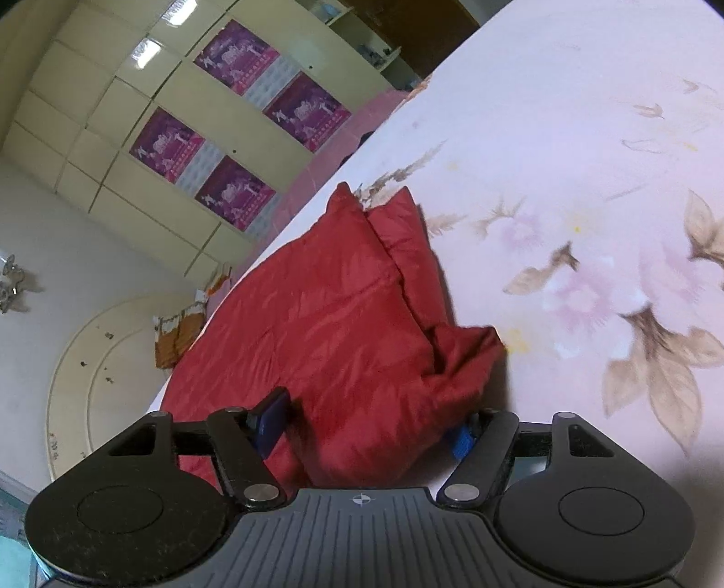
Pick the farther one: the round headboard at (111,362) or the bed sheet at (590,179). the round headboard
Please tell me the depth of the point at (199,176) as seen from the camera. 212.7 cm
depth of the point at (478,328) 12.7 cm
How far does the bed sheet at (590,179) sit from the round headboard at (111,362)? 199.2 cm
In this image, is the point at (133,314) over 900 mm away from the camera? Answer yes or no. yes
